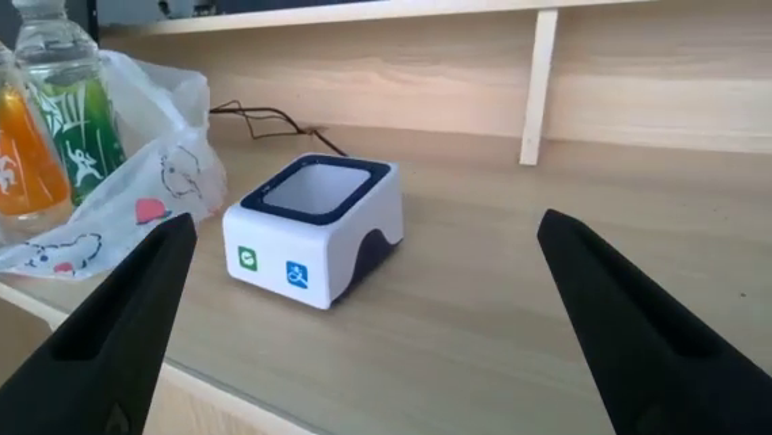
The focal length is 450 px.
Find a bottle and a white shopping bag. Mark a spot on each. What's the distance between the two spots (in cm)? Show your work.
Bottle: at (56, 48), depth ~ 37.7 cm
White shopping bag: at (167, 183), depth ~ 39.7 cm
Difference in the image plane ~ 14.3 cm
Depth difference = 39.7 - 37.7 = 2.0 cm
Total distance = sqrt(difference in the image plane**2 + depth difference**2) = sqrt(14.3**2 + 2.0**2) = 14.4 cm
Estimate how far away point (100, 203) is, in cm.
38.8
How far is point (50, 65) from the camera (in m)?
0.379
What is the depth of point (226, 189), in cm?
51.1
